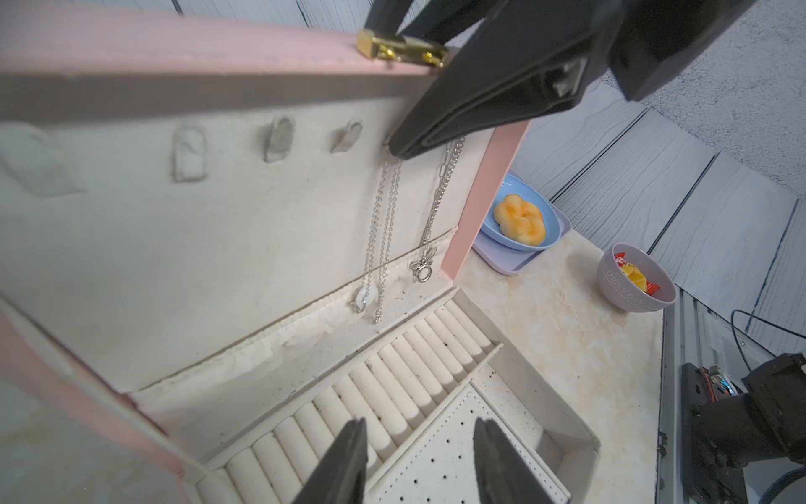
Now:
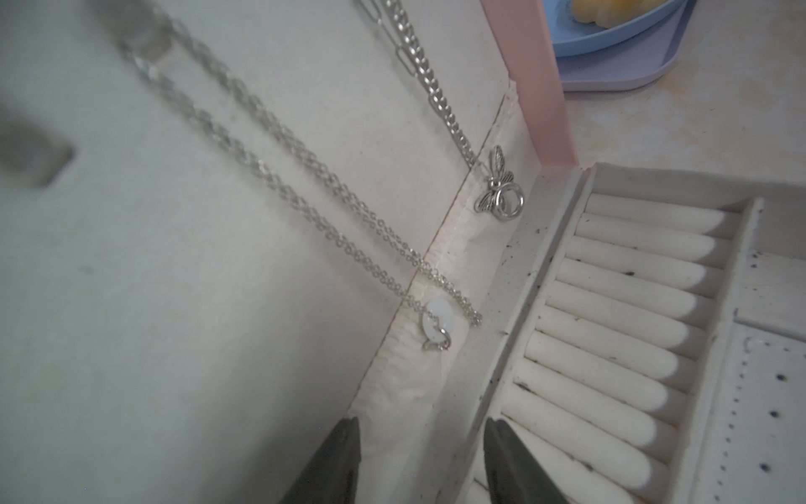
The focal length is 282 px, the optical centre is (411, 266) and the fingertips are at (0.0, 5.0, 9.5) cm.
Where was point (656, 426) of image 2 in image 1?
[418, 412]
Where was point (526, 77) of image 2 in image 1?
[462, 229]
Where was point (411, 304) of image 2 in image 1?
[365, 279]
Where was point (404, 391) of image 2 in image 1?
[324, 324]
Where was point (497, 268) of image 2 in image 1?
[389, 302]
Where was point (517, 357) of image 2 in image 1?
[372, 351]
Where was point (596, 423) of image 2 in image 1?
[393, 400]
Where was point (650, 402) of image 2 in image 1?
[421, 401]
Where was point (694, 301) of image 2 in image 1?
[461, 370]
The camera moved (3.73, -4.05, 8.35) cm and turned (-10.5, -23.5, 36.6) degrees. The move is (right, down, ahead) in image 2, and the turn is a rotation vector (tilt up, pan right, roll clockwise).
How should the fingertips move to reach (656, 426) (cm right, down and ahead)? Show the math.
In image 1: (418, 412)
Lens distortion: small
With the camera's turn undone = (418, 412) rotated by (10.5, 23.5, -36.6) degrees = (611, 299)
Parallax in y = 299 − 426 = -127 px
Pixels from centre = 299 − 266 = 33 px
Depth = (focal length × move down − pixels from centre × move ahead) ÷ parallax = (282 × (-4.05) − 33 × 8.35) ÷ (-127) = (-1142.1 − 275.55) ÷ (-127) = -1417.65 ÷ (-127) = 11.2 cm
Right of the camera ≈ 9.7 cm
Down from the camera ≈ 5.9 cm
From the fingertips = (right, down, depth) − fingertips = (9.7, 5.9, 11.2) − (0.0, 5.0, 9.5) = (9.7, 0.9, 1.7) cm
If I closed now, would that point be between the fingertips? no
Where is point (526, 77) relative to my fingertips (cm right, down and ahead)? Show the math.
In image 1: (462, 229)
Lens distortion: small, but non-square pixels can throw off triangulation
Depth by eye ≈ 12.2 cm
Right of the camera ≈ 4.9 cm
Down from the camera ≈ -7.7 cm
From the fingertips = (right, down, depth) − fingertips = (4.9, -7.7, 12.2) − (0.0, 5.0, 9.5) = (4.9, -12.7, 2.7) cm
If I closed now, would that point be between the fingertips? no
